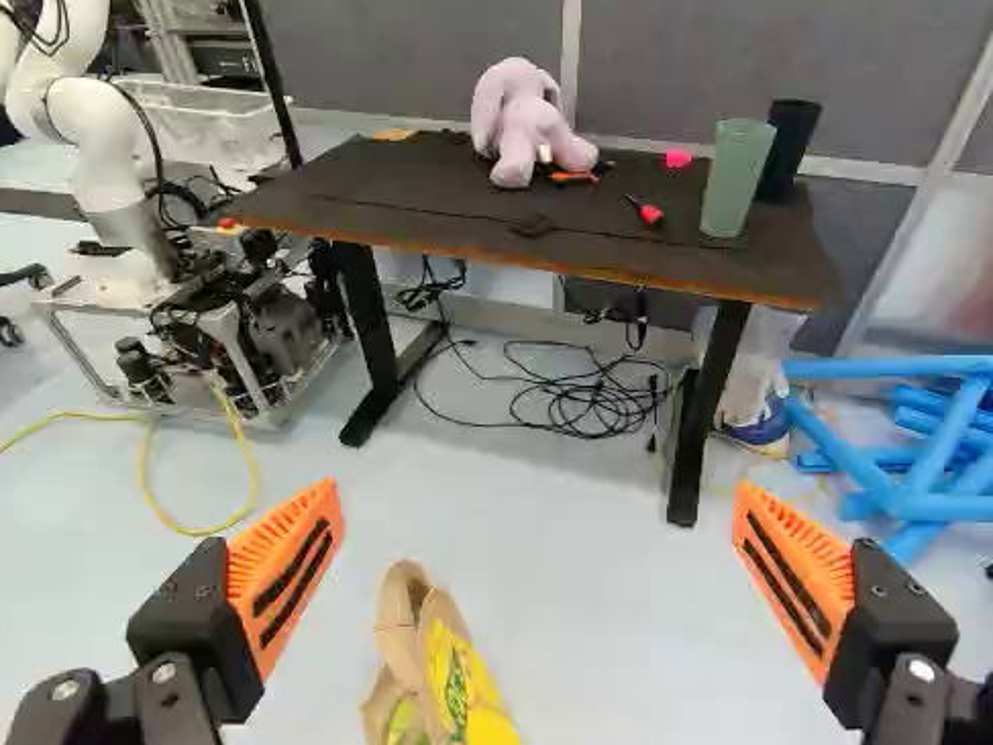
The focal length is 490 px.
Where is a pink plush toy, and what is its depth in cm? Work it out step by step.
Pixel: (516, 123)
Opposite edges: (481, 154), (560, 107)
Size in the image = √((560 - 481)² + (154 - 107)²) = 92 px
Actual size ≈ 20.0 cm
Distance = focal length × actual size / size in the image = 490 × 20.0 / 92 = 106.5 cm
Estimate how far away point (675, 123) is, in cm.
117.5
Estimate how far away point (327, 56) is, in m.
1.275
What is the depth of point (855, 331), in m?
1.371
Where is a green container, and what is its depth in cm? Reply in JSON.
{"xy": [745, 139], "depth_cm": 74.9}
